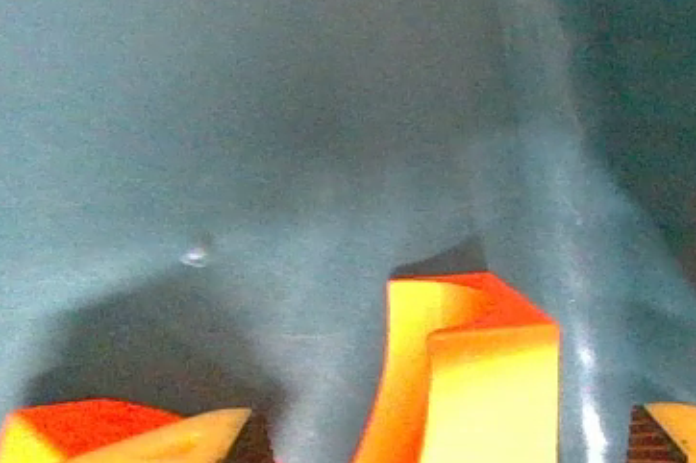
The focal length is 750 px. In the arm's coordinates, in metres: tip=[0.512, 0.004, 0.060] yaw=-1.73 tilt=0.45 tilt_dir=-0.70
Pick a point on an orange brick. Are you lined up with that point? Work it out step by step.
Orange brick: pixel (466, 367)
Where the gripper would land: (432, 409)
Gap right in the picture ≈ 0.005 m
Gap up in the picture ≈ 0.006 m
Picture right, in the arm's axes = (cos(yaw), sin(yaw)) = (cos(-1.73), sin(-1.73)) = (-0.159, -0.987)
Picture up, in the arm's axes = (-sin(yaw), cos(yaw)) = (0.987, -0.159)
Move = gap right · picture right + gap up · picture up = 0.005 · (-0.159, -0.987) + 0.006 · (0.987, -0.159) = (0.005, -0.006) m
New position = tip + move = (0.512, 0.004) + (0.005, -0.006) = (0.517, -0.002) m
Length of the move = √(0.005² + (-0.006)²) = 0.008 m
Lined up (within 0.02 m)? 0.008 < 0.02, so yes
